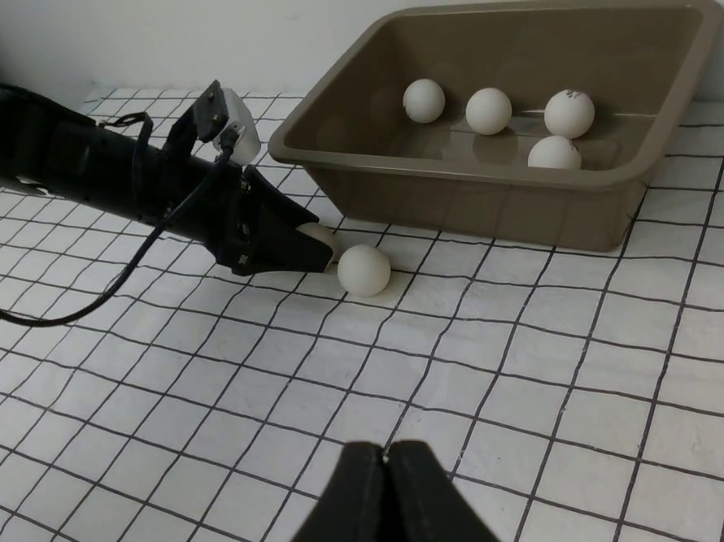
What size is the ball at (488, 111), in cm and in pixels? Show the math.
Physical size ≈ 4.2 cm
Opposite edges: (467, 122), (509, 101)
Size in the image = √((509 - 467)² + (122 - 101)²) = 47 px
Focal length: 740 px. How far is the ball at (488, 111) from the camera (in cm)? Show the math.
Depth = focal length · physical size / size in the image = 740 · 4.2 / 47 = 66.1 cm
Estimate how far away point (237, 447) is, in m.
0.519
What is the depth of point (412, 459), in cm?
10.8
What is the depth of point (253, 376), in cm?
56.5
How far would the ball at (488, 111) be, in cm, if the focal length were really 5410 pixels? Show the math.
Depth = focal length · physical size / size in the image = 5410 · 4.2 / 47 = 483.4 cm
